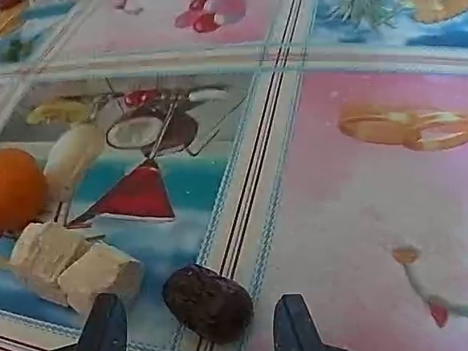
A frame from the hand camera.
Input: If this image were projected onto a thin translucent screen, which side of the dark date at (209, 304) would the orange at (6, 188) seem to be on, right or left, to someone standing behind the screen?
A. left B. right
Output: B
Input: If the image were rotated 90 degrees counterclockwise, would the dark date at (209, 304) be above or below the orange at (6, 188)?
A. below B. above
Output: B
